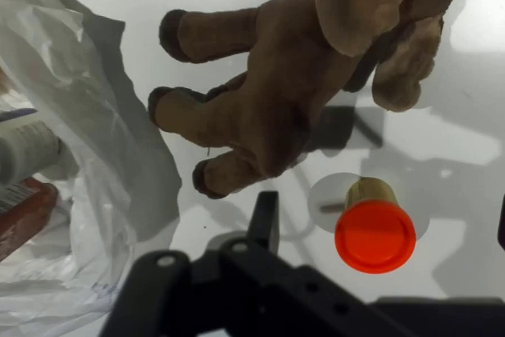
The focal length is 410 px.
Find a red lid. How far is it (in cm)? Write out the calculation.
Position in the image: (375, 236)
Edges: (335, 237), (415, 237)
Apparent size = 415 − 335 = 80 px
Physical size ≈ 5.1 cm
Depth = focal length × physical size / apparent size = 410 × 5.1 / 80 = 26.1 cm
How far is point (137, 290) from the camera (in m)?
0.10
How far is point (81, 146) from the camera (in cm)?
24.7
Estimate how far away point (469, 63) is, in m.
0.28
